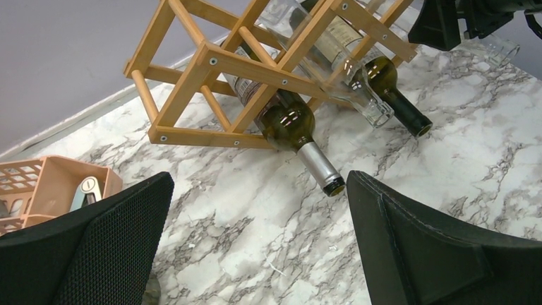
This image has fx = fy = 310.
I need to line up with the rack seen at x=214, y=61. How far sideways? 1.8 in left
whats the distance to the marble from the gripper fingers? 11.6 in
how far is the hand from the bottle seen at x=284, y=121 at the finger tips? 10.1 in
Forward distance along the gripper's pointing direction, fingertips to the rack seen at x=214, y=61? 6.2 in
